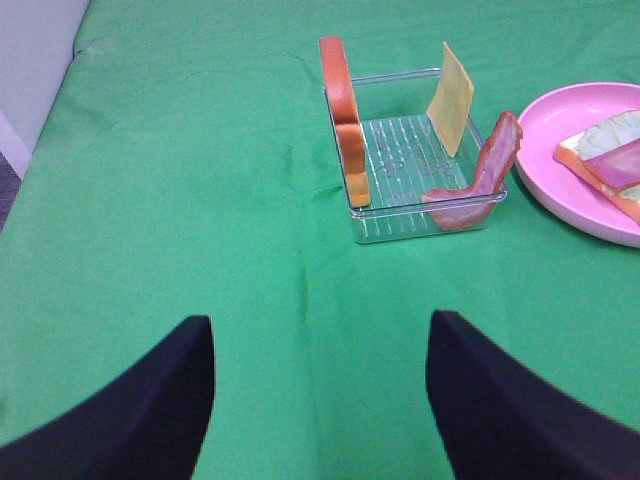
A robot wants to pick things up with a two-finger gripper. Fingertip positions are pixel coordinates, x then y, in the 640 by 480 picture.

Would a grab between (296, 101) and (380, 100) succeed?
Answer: Yes

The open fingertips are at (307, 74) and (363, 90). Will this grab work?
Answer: Yes

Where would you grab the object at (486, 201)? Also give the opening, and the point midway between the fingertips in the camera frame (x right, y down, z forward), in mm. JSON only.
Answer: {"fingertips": [[418, 139], [527, 148]], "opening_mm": 90, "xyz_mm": [132, -64, 426]}

